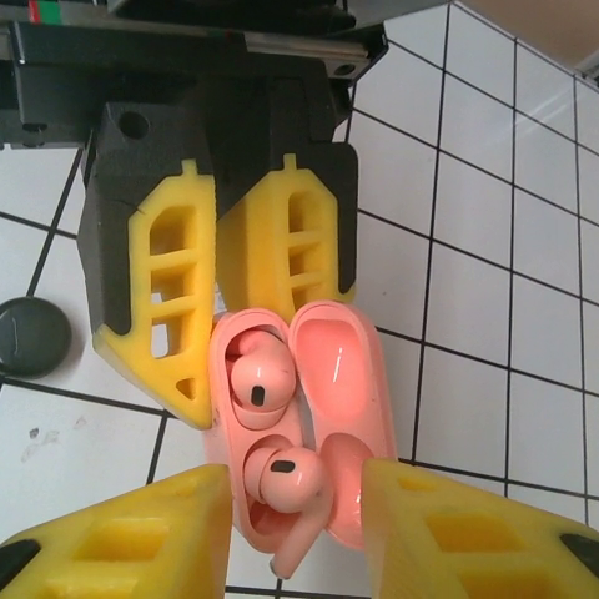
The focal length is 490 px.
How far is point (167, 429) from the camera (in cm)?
32.1
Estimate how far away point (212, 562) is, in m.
0.07
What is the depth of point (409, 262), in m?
0.44
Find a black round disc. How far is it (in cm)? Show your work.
Pixel: (25, 336)
Opposite edges: (25, 297), (25, 377)
Size in pixels = 377 - 297 = 80 px
Physical size ≈ 4.7 cm
Distance from the camera = focal length × physical size / size in pixels = 490 × 4.7 / 80 = 28.8 cm
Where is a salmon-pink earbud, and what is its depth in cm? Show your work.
Pixel: (263, 371)
Opposite edges: (262, 331), (262, 428)
Size in pixels = 428 - 331 = 97 px
Physical size ≈ 2.2 cm
Distance from the camera = focal length × physical size / size in pixels = 490 × 2.2 / 97 = 11.1 cm
